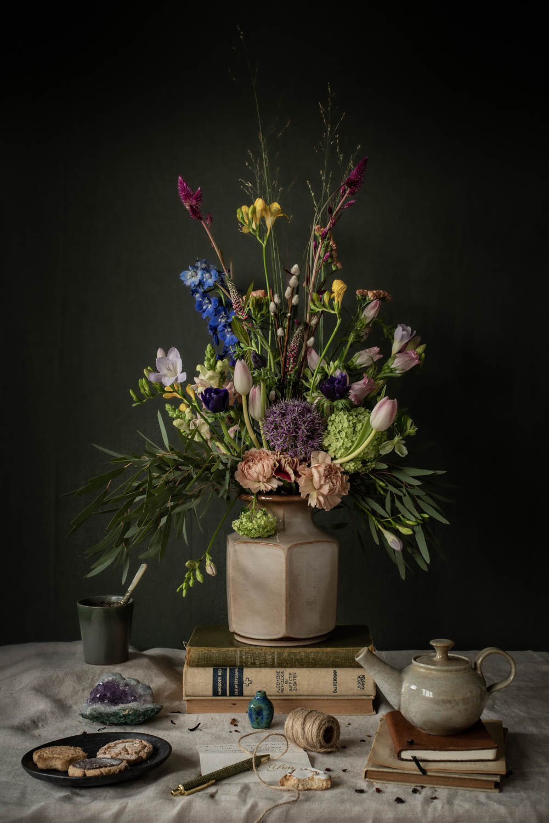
Given the ceramic vase at 282,579 and the brown leather notebook, return the one farther from the camera. Tell me briefly.
=> The ceramic vase is the more distant one.
In this image, is the ceramic vase at 282,579 narrower than 1 foot? (Y/N)
=> Y
Measure the green hardcover book for me, longest side. Tell me briefly.
=> 0.8 feet or so.
